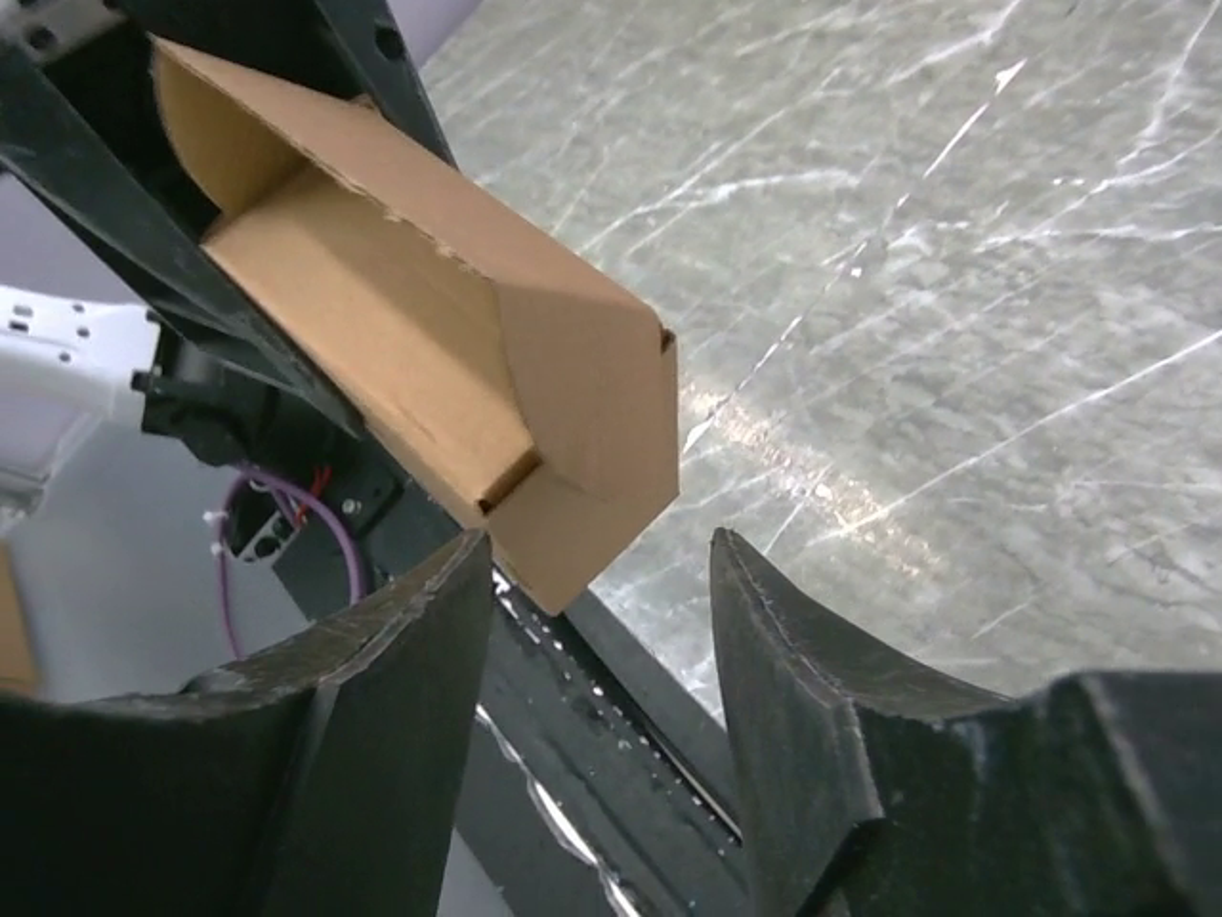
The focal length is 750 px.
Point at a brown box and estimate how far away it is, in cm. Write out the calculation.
Position in the image: (426, 272)
Edges: (206, 56), (652, 517)
Apparent span = √((652 - 206)² + (517 - 56)²) = 641 px
Actual span ≈ 15.4 cm
Distance from the camera = focal length · actual span / apparent span = 750 · 15.4 / 641 = 18.0 cm
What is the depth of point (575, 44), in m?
0.652
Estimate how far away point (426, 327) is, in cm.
17.1
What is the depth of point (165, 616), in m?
0.589
